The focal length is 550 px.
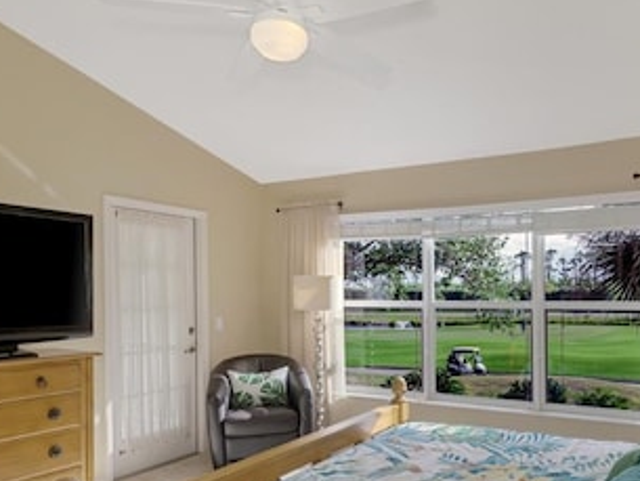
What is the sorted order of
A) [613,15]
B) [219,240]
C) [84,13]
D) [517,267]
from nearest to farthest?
[613,15]
[84,13]
[517,267]
[219,240]

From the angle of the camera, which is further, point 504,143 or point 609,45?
point 504,143

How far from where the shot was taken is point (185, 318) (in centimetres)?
480

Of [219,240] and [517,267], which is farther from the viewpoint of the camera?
[219,240]

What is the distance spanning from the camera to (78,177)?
4.12m

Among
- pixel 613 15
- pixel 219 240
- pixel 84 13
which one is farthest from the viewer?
pixel 219 240

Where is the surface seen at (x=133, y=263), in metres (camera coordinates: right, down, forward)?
(-1.37, 0.20, 4.45)

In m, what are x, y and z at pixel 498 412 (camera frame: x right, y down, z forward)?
(1.44, 1.39, 4.13)

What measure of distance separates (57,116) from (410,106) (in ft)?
7.71

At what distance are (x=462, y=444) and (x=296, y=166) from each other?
3210 mm

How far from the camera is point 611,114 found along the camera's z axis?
3.42 meters

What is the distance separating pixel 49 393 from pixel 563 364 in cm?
347

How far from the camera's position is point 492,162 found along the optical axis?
4245 millimetres

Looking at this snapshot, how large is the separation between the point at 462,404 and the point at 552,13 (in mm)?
2981

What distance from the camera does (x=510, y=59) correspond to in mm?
3124

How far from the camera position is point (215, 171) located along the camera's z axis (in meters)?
5.07

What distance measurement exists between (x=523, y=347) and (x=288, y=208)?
247 centimetres

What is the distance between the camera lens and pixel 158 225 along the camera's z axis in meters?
4.66

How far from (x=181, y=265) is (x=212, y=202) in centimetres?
62

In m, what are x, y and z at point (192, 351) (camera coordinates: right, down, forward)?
(-1.04, 0.97, 4.82)

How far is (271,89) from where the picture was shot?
3.96 meters

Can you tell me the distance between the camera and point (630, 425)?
3.53 metres

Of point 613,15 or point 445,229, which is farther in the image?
point 445,229
